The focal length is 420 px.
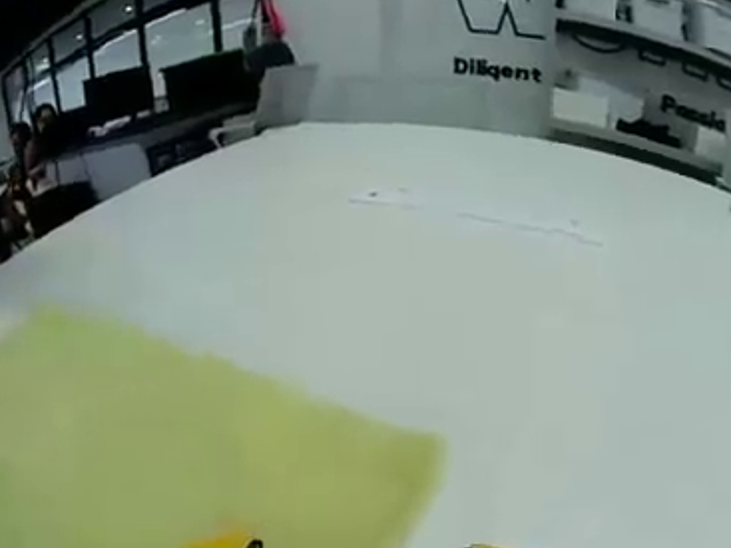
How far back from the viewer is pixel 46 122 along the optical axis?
2.22 metres

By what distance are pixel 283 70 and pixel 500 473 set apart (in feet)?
7.79

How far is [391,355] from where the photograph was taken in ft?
0.77

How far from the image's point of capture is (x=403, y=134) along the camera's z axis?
0.89 m

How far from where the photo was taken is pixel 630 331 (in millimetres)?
247

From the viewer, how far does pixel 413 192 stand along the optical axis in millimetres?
500

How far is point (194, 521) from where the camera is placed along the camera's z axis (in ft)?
0.46

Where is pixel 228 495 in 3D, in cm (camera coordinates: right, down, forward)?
(-5.9, 9.2, 15.3)

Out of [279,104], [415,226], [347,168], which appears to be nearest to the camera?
[415,226]

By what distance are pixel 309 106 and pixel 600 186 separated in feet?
6.13

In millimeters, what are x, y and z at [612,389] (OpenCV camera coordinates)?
(139, 58, 200)

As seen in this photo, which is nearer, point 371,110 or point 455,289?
point 455,289

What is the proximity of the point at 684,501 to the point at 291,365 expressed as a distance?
21.9cm

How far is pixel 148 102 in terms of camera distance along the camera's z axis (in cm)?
254.3

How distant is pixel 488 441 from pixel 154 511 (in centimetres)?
15.5

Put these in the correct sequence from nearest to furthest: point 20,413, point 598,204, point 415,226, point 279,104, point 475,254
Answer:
point 20,413 → point 475,254 → point 415,226 → point 598,204 → point 279,104

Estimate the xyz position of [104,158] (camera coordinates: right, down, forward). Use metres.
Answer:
(-1.387, -0.697, 1.914)

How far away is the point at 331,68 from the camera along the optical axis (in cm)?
234.7

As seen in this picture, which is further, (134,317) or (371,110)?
(371,110)

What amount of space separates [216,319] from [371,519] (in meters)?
0.18

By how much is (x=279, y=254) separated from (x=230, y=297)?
7.4 cm

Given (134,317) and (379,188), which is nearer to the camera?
(134,317)

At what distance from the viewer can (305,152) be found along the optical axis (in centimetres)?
74.9
